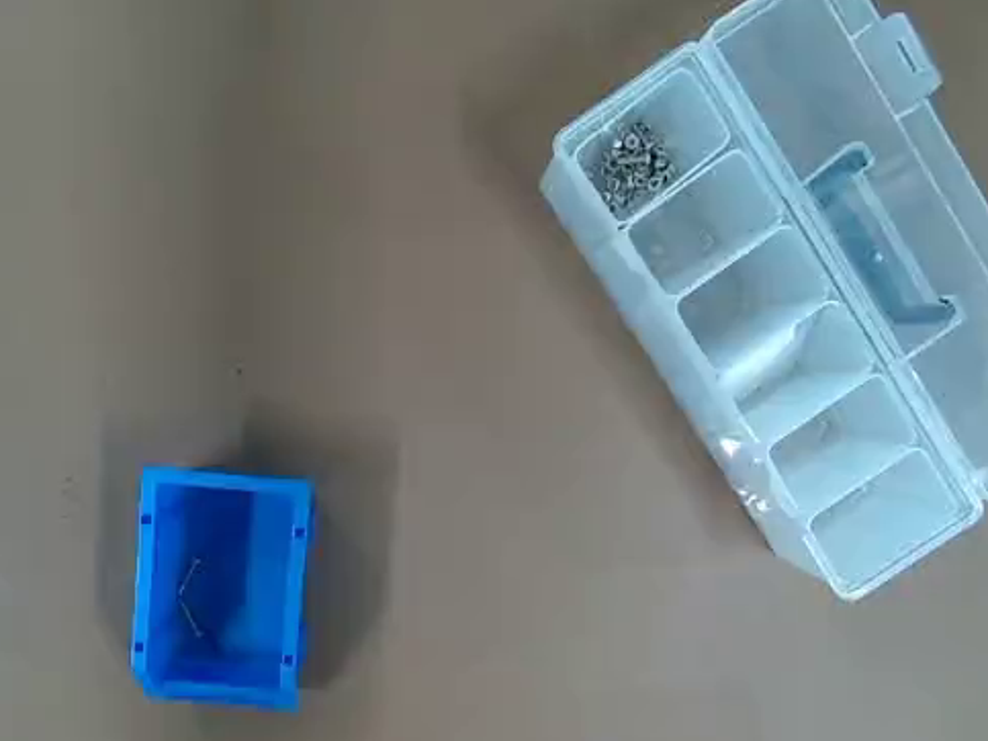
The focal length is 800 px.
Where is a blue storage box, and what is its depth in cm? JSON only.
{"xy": [221, 537], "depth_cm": 60.5}
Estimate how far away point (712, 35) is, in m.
0.478
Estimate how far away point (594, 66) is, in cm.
56.8
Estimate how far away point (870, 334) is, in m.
0.497
